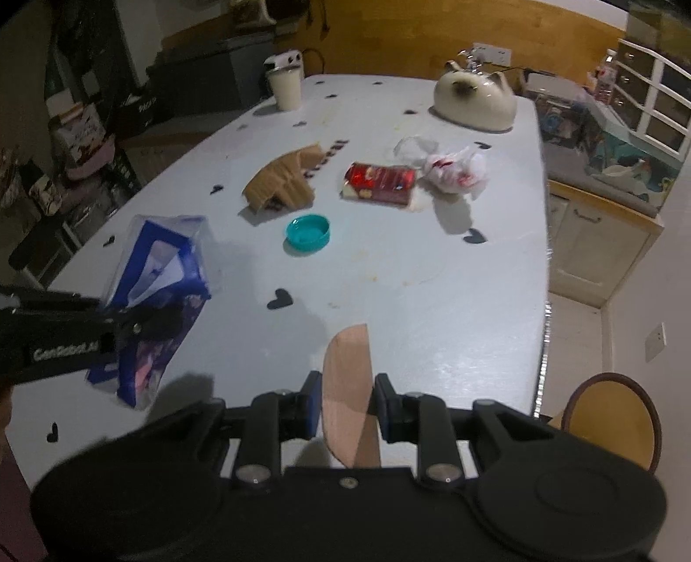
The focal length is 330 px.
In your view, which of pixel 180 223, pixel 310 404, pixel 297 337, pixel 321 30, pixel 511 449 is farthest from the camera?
pixel 321 30

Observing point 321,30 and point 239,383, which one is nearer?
point 239,383

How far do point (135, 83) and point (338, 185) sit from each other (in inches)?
85.29

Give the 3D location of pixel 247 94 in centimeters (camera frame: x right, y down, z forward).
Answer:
(-48.9, -93.9, 138.8)

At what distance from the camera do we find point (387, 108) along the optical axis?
0.649 meters

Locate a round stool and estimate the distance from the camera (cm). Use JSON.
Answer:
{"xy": [616, 416], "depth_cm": 45.1}

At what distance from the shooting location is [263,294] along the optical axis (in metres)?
0.331

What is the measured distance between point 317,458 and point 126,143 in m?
2.222

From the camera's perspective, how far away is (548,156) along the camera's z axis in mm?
877

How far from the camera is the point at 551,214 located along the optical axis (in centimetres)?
92.0

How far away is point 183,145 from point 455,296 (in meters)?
1.658

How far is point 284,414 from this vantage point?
92 millimetres

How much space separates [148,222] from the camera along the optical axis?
0.156m

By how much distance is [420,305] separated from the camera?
0.989 feet

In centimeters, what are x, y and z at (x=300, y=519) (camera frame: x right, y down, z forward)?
(-0.8, 3.9, 4.2)

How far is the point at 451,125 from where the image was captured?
57.0 centimetres

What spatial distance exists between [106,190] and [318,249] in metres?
2.275
